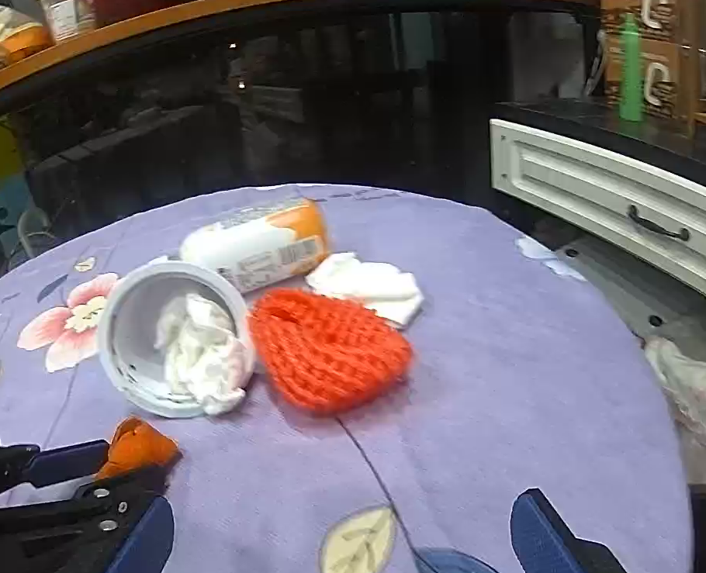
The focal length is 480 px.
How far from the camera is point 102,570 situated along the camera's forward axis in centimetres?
6.9

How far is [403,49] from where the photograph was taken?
190.8 centimetres

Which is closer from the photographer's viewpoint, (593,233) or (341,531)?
(341,531)

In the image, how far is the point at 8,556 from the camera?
0.10 metres

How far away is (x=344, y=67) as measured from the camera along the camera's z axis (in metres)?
1.91

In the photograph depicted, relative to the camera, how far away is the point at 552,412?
0.23 meters

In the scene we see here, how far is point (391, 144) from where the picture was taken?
5.338 ft

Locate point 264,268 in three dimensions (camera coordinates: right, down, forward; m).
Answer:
(-0.067, -0.014, 0.360)

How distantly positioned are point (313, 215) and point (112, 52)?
48.8 centimetres

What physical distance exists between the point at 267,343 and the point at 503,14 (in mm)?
1360

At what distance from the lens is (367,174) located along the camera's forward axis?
1643 mm

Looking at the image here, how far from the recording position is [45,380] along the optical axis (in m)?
0.32

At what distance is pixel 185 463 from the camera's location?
231mm

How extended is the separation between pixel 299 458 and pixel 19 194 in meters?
1.46

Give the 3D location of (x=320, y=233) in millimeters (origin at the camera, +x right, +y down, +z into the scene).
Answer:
(-24, -41, 366)

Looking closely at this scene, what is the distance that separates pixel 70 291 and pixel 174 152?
138.7 cm

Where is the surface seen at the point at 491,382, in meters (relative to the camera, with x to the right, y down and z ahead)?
(0.078, 0.052, 0.255)

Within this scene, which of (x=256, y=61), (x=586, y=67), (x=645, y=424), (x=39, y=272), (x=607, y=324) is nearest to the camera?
(x=645, y=424)

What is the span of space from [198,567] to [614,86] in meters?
1.05

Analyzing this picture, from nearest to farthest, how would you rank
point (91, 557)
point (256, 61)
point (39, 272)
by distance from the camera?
point (91, 557), point (39, 272), point (256, 61)

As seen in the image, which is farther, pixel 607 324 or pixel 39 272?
pixel 39 272

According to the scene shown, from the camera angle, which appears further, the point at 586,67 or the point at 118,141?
the point at 118,141

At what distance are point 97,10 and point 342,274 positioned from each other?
63.9 cm
